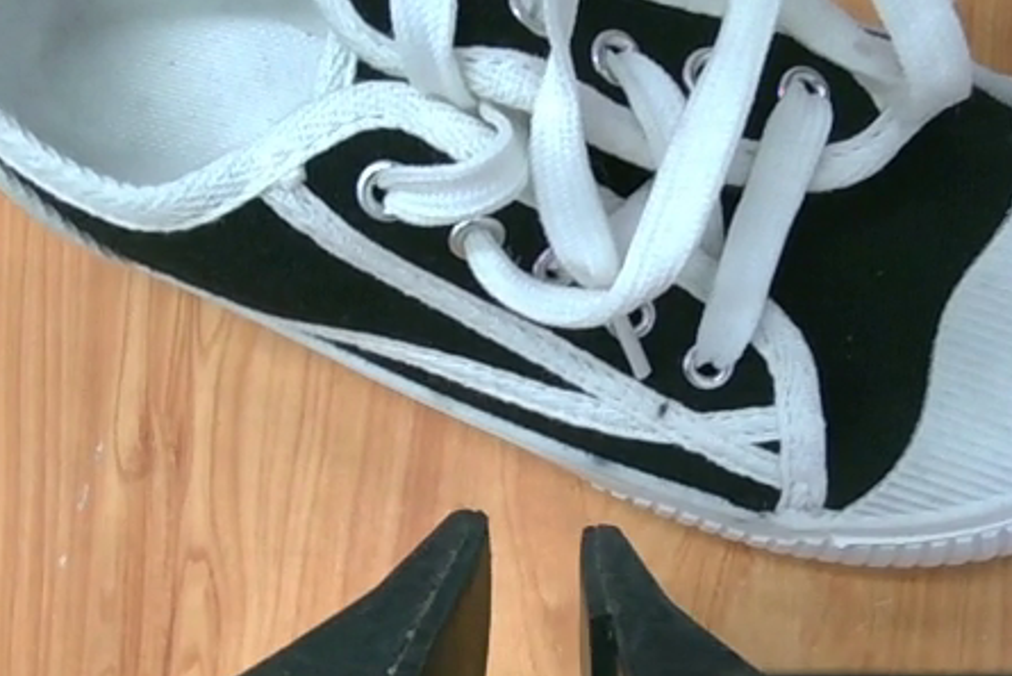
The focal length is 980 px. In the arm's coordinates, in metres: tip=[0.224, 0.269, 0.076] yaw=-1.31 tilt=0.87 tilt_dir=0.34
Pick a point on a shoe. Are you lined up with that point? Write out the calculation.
Shoe: pixel (610, 212)
Spot straight below the gripper: (576, 502)
Error right in the picture ≈ 0.012 m
Error up in the picture ≈ 0.050 m
Picture right, in the arm's axes = (cos(yaw), sin(yaw)) = (cos(-1.31), sin(-1.31)) = (0.258, -0.966)
Picture up, in the arm's axes = (-sin(yaw), cos(yaw)) = (0.966, 0.258)
Move = error right × picture right + error up × picture up = 0.012 × (0.258, -0.966) + 0.050 × (0.966, 0.258) = (0.051, 0.001) m
New position = tip + move = (0.224, 0.269) + (0.051, 0.001) = (0.275, 0.270) m
Distance to move = √(0.051² + 0.001²) = 0.051 m
Lined up (within 0.02 m)? 0.051 ≥ 0.02, so no
